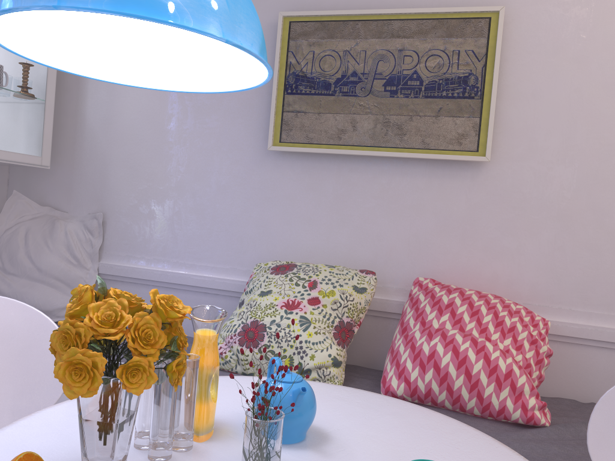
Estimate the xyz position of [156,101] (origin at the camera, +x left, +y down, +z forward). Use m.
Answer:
(0.76, -0.65, 2.68)

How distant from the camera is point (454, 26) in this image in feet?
7.24

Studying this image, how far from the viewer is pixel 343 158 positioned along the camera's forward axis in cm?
241

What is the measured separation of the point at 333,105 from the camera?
2.36 metres

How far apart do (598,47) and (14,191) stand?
2776 mm

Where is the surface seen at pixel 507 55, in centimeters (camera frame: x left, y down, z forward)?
(-83, -73, 221)

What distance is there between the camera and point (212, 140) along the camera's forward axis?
2.59 metres

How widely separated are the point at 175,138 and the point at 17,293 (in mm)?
1067

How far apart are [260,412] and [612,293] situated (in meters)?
1.68

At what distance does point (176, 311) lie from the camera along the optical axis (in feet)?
2.98

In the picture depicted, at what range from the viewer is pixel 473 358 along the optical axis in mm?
1795

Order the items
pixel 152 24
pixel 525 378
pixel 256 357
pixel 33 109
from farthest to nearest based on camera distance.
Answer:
pixel 33 109 > pixel 256 357 > pixel 525 378 > pixel 152 24

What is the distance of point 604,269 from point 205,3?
1884 millimetres

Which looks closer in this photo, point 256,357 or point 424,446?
point 424,446

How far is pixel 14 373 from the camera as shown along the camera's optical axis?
1.38 m

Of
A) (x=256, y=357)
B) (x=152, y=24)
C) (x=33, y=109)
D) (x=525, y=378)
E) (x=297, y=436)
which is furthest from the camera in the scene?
(x=33, y=109)

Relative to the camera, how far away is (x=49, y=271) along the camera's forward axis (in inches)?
104

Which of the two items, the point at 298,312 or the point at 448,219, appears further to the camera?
the point at 448,219

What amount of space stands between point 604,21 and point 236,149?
5.39 feet

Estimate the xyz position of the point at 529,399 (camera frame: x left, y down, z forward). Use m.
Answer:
(-0.73, 0.55, 1.75)

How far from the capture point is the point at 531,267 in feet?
7.18

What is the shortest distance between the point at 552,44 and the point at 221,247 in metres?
1.69

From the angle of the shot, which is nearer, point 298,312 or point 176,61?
point 176,61
